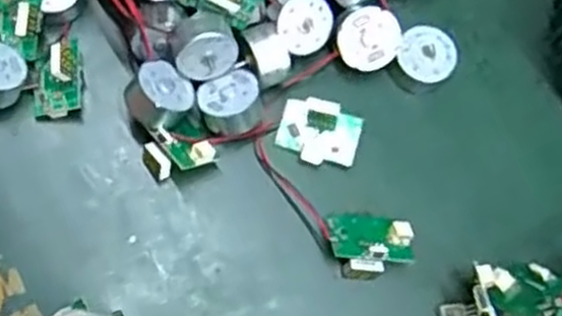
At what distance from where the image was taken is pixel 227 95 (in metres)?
0.299

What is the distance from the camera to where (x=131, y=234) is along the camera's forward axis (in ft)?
0.957

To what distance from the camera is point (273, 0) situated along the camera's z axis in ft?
1.019

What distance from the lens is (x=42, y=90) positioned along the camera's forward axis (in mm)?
298

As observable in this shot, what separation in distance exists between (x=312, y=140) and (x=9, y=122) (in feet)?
0.389

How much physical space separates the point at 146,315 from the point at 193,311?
0.017 m

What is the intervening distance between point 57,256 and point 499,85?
189 millimetres

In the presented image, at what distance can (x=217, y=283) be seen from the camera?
0.962ft

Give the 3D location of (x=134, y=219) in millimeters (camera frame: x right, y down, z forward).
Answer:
(-55, 23, 293)

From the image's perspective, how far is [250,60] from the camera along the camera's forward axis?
0.305 metres

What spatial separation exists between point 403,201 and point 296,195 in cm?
4.1

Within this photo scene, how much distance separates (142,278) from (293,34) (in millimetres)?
109

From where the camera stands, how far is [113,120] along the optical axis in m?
0.308

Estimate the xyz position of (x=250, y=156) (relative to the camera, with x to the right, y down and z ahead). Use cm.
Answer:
(-1.2, 0.0, 30.9)

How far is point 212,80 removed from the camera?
0.990 feet

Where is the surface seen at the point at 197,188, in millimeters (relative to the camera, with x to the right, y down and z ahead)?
(-32, 12, 302)

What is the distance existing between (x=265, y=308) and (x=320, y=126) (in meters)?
0.073

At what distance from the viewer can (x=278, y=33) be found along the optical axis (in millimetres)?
305
